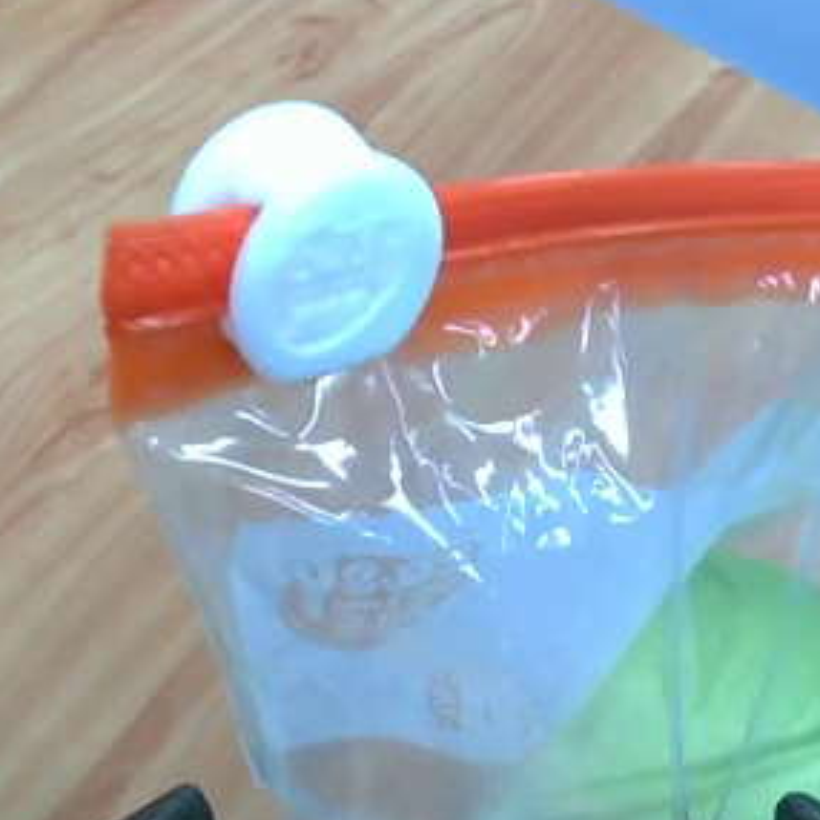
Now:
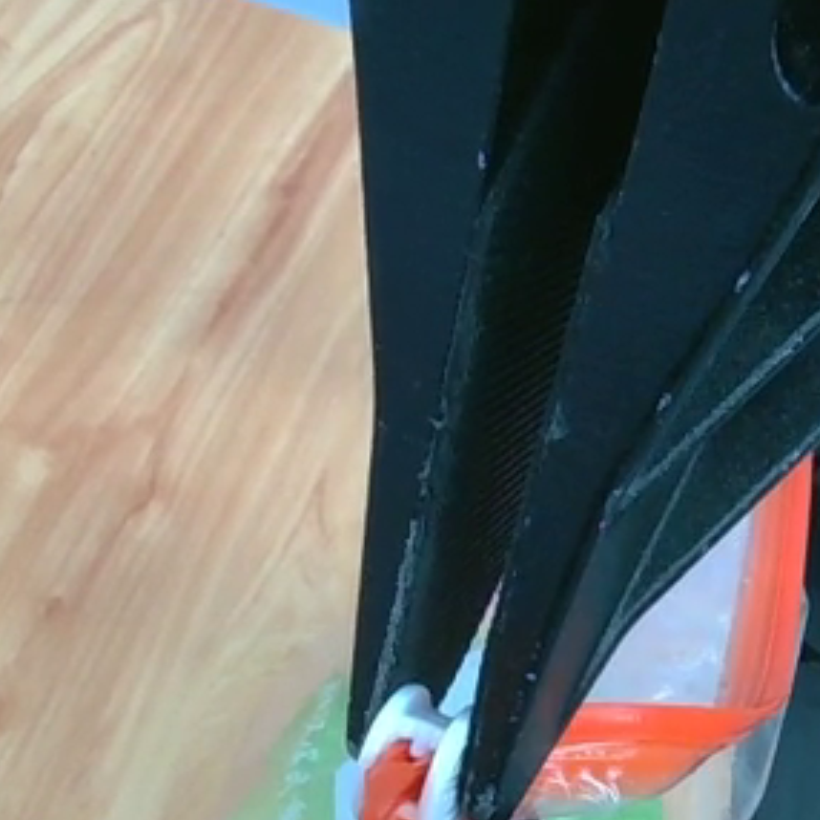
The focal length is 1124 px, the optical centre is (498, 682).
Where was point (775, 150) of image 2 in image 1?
moved
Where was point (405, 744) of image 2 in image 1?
moved
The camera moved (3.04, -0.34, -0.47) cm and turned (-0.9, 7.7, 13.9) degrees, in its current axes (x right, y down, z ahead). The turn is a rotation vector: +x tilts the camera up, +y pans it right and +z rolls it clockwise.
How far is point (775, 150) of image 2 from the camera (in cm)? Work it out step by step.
Match in image 1: it moved, so can't triangulate
Depth by eye ≈ 7.9 cm
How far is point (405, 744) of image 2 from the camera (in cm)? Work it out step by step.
Match in image 1: it moved, so can't triangulate
Depth by eye ≈ 11.6 cm
